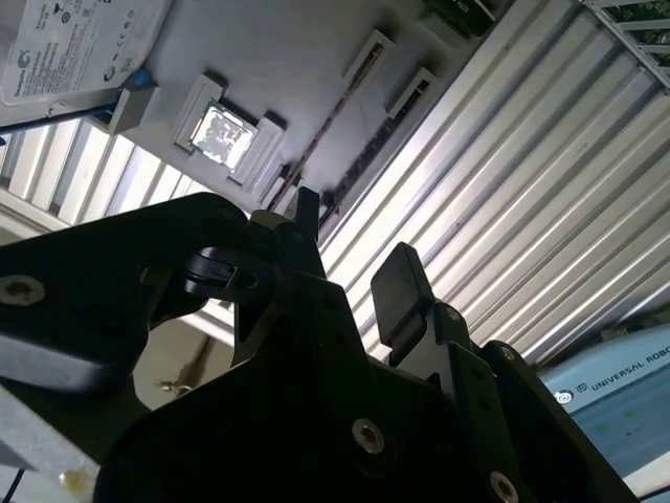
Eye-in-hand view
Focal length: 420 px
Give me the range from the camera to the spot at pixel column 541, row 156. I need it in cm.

Depth: 30.1 cm.

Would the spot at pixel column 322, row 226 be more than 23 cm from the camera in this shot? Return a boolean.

true

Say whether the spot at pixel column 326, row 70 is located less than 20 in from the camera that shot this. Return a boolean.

true

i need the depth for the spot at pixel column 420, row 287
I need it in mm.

Roughly 129 mm.

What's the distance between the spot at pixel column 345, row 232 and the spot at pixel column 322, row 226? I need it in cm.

I'd say 3.9 cm.

